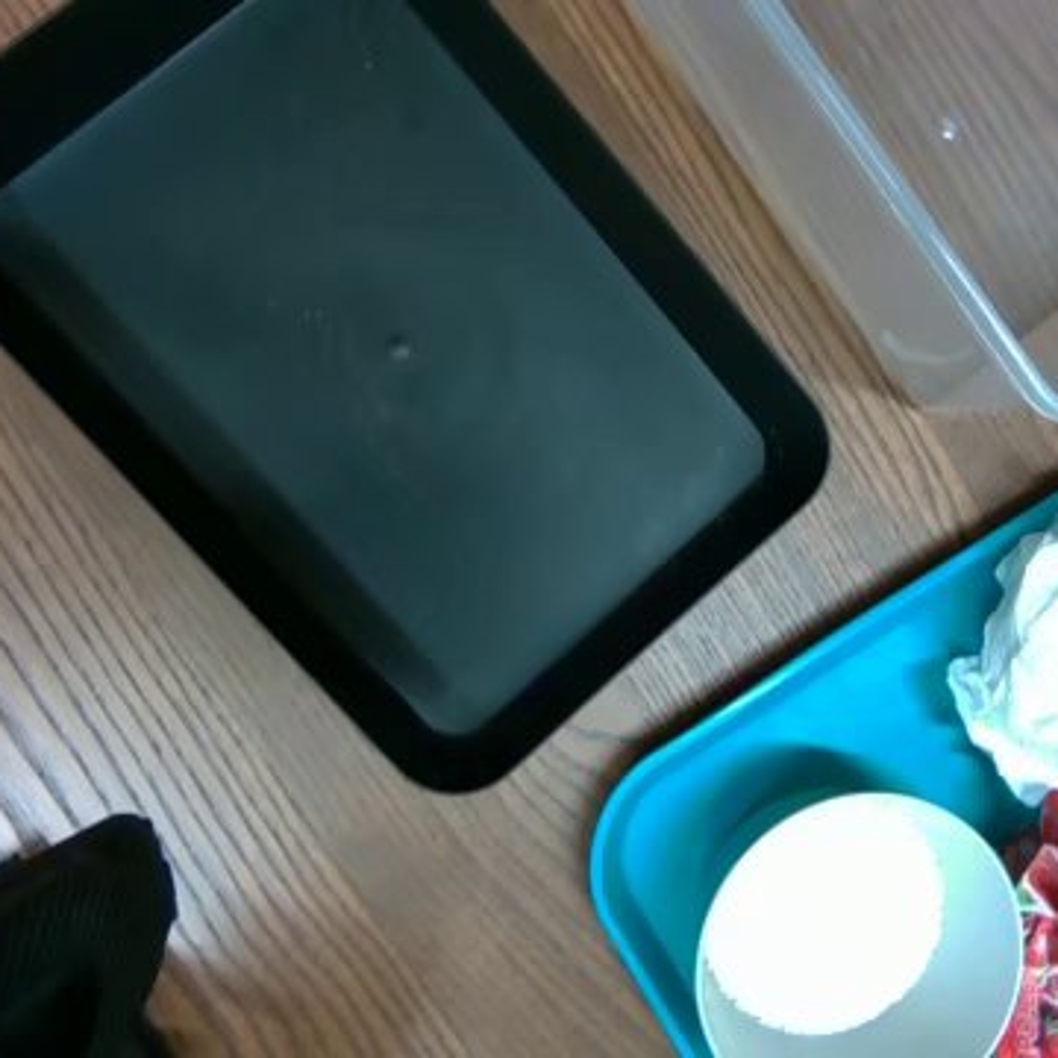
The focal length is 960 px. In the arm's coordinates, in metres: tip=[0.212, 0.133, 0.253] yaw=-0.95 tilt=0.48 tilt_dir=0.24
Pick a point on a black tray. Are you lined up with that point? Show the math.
Black tray: pixel (321, 265)
Spot straight below the gripper: (488, 611)
Offset right in the image ≈ -0.059 m
Offset up in the image ≈ 0.123 m
Image right, in the arm's axes = (cos(yaw), sin(yaw)) = (cos(-0.95), sin(-0.95)) = (0.582, -0.813)
Image up, in the arm's axes = (-sin(yaw), cos(yaw)) = (0.813, 0.582)
Move = offset right · image right + offset up · image up = -0.059 · (0.582, -0.813) + 0.123 · (0.813, 0.582) = (0.066, 0.120) m
New position = tip + move = (0.212, 0.133) + (0.066, 0.120) = (0.278, 0.253) m
Length of the move = √(0.066² + 0.120²) = 0.137 m
Lined up (within 0.02 m)? 0.137 ≥ 0.02, so no
